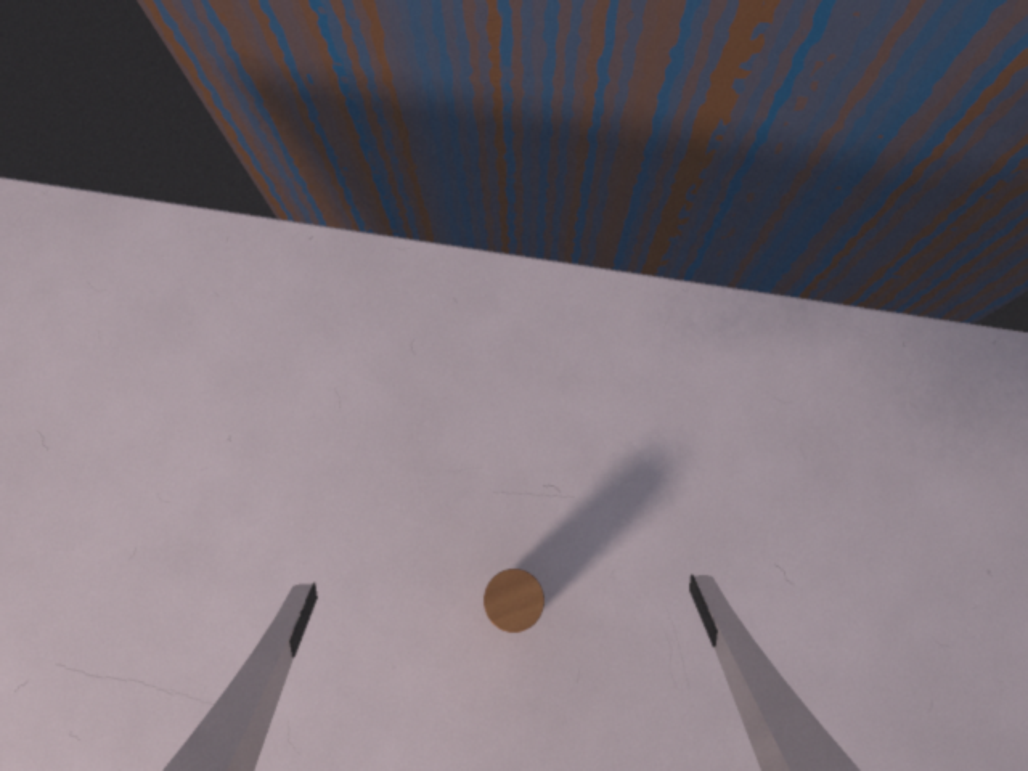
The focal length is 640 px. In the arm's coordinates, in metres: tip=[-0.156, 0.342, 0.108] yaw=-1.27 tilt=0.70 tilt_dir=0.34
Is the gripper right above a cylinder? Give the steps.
Cylinder: pixel (513, 599)
Spot straight below the gripper: (508, 589)
Error right in the image ~ 0.002 m
Error up in the image ~ -0.004 m
Image right, in the arm's axes = (cos(yaw), sin(yaw)) = (cos(-1.27), sin(-1.27)) = (0.296, -0.955)
Image up, in the arm's axes = (-sin(yaw), cos(yaw)) = (0.955, 0.296)
Move = error right * image right + error up * image up = 0.002 * (0.296, -0.955) + (-0.004) * (0.955, 0.296) = (-0.003, -0.003) m
Target = tip + move = (-0.156, 0.342) + (-0.003, -0.003) = (-0.159, 0.339) m
Length of the move = sqrt((-0.003)**2 + (-0.003)**2) = 0.004 m
Lined up (within 0.02 m)? 0.004 < 0.02, so yes
